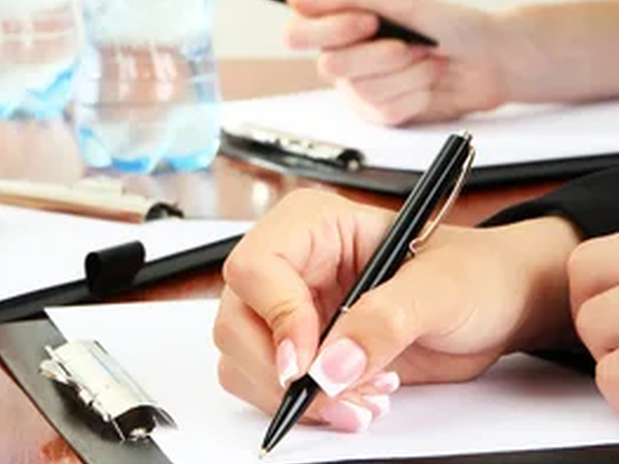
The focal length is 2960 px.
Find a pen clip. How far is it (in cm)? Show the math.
Position in the image: (446, 203)
Edge pixels: (415, 253), (474, 144)
Span in the image = √((474 - 415)² + (253 - 144)²) = 124 px
Actual span ≈ 4.5 cm
Depth = focal length · actual span / span in the image = 2960 · 4.5 / 124 = 107.4 cm
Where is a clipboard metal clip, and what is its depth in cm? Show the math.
Position in the image: (297, 147)
Edge pixels: (224, 128), (363, 163)
Span in the image = √((363 - 224)² + (163 - 128)²) = 143 px
Actual span ≈ 7.2 cm
Depth = focal length · actual span / span in the image = 2960 · 7.2 / 143 = 149.0 cm
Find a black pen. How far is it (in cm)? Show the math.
Position in the image: (387, 262)
Edge pixels: (260, 453), (469, 135)
Span in the image = √((469 - 260)² + (453 - 135)²) = 381 px
Actual span ≈ 13.8 cm
Depth = focal length · actual span / span in the image = 2960 · 13.8 / 381 = 107.2 cm
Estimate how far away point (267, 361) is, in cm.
104.3
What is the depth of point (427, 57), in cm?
155.1
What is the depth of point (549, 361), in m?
1.122
